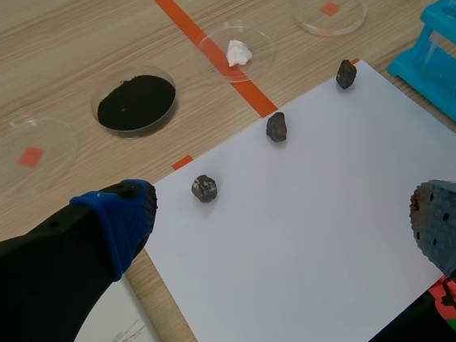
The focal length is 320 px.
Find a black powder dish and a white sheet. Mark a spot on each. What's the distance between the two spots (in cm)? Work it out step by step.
Black powder dish: at (136, 102), depth ≈ 33.2 cm
White sheet: at (333, 180), depth ≈ 28.6 cm
Gap in the image plane ≈ 21.3 cm
Depth gap = 33.2 - 28.6 = 4.6 cm
Distance = sqrt(gap in the image plane^2 + depth gap^2) = sqrt(21.3^2 + 4.6^2) = 21.8 cm
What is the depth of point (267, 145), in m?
0.30
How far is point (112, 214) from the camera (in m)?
0.09
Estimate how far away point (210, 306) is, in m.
0.24
